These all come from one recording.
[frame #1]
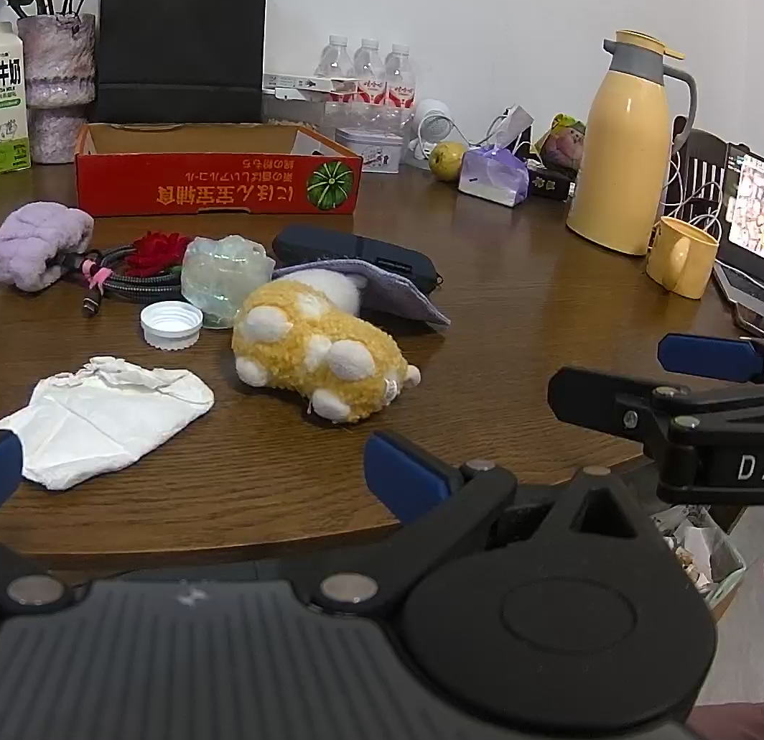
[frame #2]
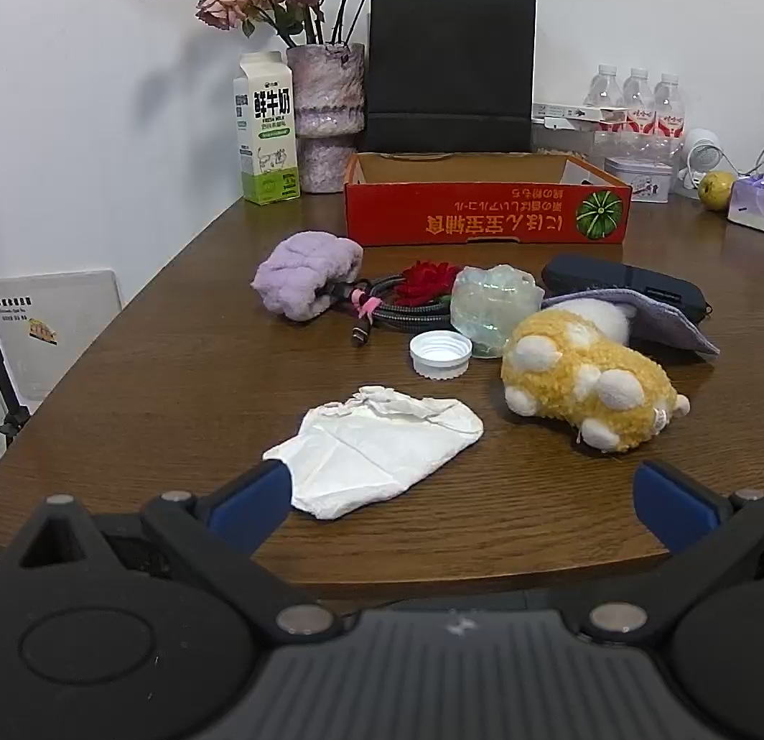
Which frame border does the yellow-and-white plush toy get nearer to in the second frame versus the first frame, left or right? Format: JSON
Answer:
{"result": "right"}
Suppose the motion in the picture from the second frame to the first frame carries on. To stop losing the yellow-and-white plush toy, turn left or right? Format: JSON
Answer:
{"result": "left"}
